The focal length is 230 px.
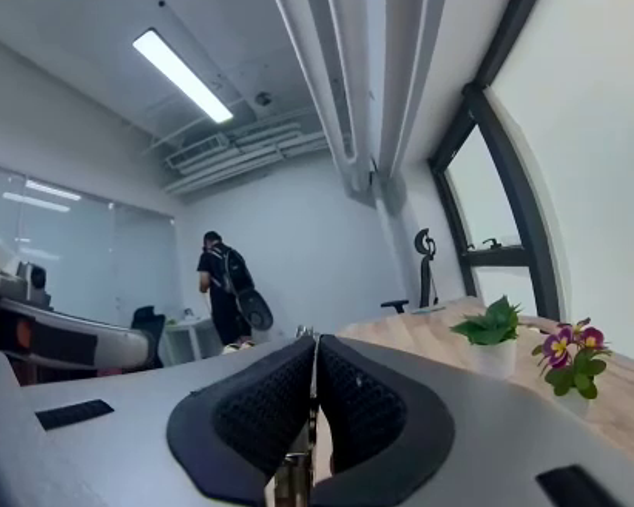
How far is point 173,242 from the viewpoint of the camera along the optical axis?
10.911 ft

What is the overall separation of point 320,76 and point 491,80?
866 mm

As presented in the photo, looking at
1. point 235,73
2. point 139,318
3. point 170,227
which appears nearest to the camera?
point 235,73

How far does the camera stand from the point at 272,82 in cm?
222.9

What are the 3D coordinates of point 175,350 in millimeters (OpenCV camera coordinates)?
(-1867, 1337, 2747)

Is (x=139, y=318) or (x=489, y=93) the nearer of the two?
(x=489, y=93)

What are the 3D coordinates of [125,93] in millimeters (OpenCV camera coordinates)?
(-2240, -1789, 1831)

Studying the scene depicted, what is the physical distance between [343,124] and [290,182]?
1.096 m

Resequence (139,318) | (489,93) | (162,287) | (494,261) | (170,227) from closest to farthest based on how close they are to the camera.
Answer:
(489,93), (494,261), (139,318), (162,287), (170,227)

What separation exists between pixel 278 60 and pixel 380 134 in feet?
4.712

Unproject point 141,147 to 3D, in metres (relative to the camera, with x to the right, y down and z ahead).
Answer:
(-2.614, -1.504, 2.704)

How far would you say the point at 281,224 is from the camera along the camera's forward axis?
3.203 meters

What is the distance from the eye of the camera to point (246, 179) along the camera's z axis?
3350 millimetres

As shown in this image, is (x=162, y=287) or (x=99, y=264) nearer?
(x=99, y=264)

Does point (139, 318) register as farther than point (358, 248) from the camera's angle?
No

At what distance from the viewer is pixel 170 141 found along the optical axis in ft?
9.258

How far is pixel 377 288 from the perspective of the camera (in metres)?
2.920

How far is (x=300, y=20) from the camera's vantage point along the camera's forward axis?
63.6cm

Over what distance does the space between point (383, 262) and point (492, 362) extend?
2557mm

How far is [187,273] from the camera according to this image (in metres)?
3.410

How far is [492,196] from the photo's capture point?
1149 millimetres

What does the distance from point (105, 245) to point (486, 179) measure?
3661mm

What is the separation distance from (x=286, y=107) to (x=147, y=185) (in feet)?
7.505
